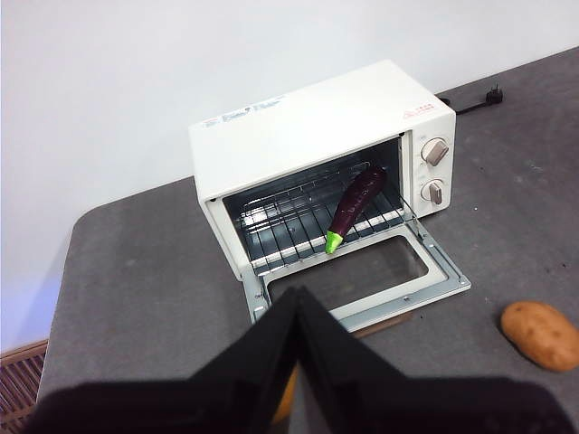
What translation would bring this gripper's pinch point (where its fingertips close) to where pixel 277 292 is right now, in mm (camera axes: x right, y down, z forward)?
(-32, 90, 529)

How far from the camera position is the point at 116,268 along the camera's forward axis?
0.771m

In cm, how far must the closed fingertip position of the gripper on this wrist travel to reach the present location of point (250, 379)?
4.7

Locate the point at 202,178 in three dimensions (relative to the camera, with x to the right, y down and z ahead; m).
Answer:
(-0.127, -0.053, 0.554)

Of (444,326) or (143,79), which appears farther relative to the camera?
(143,79)

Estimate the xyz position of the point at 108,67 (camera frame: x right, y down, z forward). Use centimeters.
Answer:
(-34.6, -27.6, 75.8)

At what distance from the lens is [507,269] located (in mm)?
596

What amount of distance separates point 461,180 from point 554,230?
0.174 metres

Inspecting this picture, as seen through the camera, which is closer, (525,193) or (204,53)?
(525,193)

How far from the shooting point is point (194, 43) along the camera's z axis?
772 millimetres

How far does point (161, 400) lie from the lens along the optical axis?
0.178 feet

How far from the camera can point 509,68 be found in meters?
0.993

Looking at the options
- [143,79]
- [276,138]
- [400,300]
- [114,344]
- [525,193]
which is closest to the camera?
[400,300]

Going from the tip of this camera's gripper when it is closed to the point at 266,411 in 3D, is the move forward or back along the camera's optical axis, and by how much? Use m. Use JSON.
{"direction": "back", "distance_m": 0.044}

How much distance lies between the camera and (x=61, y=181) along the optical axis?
86.8 cm

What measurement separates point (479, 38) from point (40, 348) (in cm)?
132.7

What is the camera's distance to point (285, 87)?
2.865ft

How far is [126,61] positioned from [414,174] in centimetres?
55.9

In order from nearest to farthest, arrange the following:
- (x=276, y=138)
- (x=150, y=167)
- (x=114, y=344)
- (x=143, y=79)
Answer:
(x=276, y=138), (x=114, y=344), (x=143, y=79), (x=150, y=167)

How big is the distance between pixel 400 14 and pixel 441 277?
571mm

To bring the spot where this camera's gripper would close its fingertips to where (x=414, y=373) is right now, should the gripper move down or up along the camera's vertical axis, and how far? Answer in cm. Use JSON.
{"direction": "down", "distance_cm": 16.7}

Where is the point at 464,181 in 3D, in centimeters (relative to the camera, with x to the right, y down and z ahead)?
(30.3, -6.6, 74.3)

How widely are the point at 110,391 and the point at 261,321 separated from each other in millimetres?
52

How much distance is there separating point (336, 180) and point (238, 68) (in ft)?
1.004

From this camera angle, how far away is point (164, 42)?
756mm

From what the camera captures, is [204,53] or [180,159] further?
[180,159]

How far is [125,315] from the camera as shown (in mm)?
683
